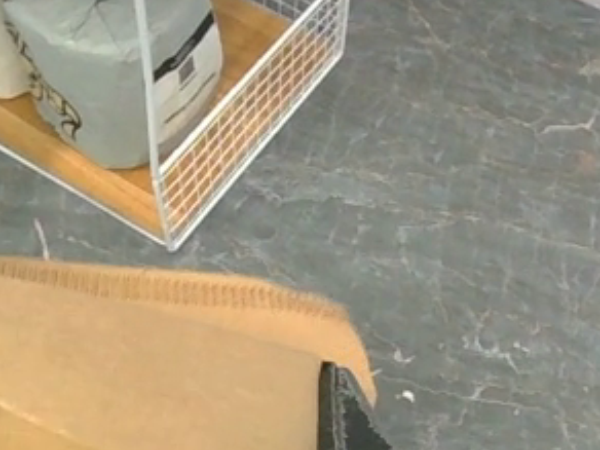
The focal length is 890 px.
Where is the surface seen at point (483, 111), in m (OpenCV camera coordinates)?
(0.128, -0.078, 0.618)

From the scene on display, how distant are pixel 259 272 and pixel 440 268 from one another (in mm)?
113

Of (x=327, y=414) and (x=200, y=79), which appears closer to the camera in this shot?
(x=327, y=414)

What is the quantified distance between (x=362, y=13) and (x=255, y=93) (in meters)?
0.15

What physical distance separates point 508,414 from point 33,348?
1.410 feet

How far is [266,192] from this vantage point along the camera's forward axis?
577 mm

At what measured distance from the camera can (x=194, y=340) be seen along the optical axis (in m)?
0.13

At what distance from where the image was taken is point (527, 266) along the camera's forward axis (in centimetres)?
55.4

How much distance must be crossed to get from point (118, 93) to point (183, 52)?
4.5 centimetres

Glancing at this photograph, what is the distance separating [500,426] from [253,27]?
12.64 inches

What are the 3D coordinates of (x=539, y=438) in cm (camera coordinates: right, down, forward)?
(13.7, 12.2, 49.5)

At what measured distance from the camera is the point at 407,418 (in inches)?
19.67

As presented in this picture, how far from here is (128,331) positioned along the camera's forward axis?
0.12m

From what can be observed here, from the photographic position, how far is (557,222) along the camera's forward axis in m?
0.57

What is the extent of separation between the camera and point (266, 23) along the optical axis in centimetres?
63.3

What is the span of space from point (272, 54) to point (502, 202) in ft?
0.58

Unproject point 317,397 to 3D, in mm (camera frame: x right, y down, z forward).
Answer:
(3, 25, 128)

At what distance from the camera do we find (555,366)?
0.52 m

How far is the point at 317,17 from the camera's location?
0.65 m

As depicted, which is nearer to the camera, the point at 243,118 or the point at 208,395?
the point at 208,395
